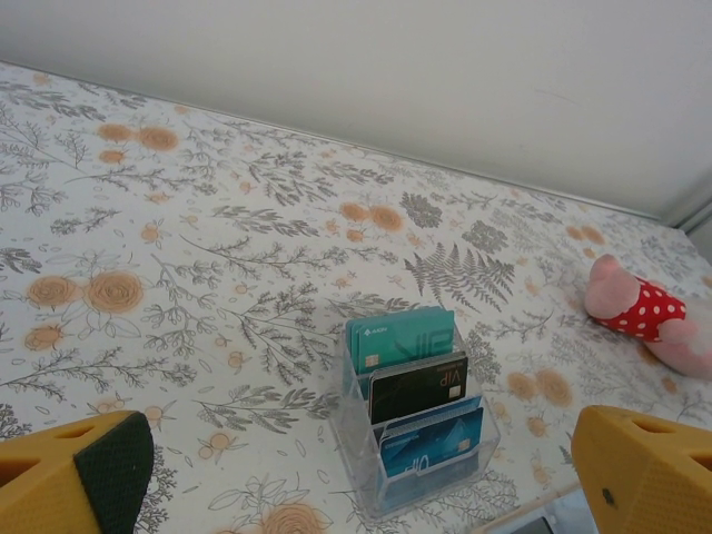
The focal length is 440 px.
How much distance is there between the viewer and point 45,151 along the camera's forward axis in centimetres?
40.1

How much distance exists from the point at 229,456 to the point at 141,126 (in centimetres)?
36.1

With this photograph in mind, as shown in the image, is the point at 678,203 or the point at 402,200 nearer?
the point at 402,200

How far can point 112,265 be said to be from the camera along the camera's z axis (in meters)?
0.351

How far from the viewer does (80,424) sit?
84 mm

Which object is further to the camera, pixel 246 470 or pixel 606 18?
pixel 606 18

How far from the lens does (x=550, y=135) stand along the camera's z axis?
2.234ft

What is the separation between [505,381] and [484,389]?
0.030 m

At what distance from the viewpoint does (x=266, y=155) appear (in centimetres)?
51.1

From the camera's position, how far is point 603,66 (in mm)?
601

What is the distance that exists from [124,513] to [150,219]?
35.0 cm

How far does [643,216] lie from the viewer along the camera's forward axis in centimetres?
81.3

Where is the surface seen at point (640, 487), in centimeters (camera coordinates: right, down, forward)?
(4.8, 3.7, 7.3)

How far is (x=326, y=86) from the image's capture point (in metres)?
0.581

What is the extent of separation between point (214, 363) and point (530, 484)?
0.892ft

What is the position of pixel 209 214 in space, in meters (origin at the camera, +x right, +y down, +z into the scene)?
(-0.137, -0.051, 0.422)

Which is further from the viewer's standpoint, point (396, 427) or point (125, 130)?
point (125, 130)
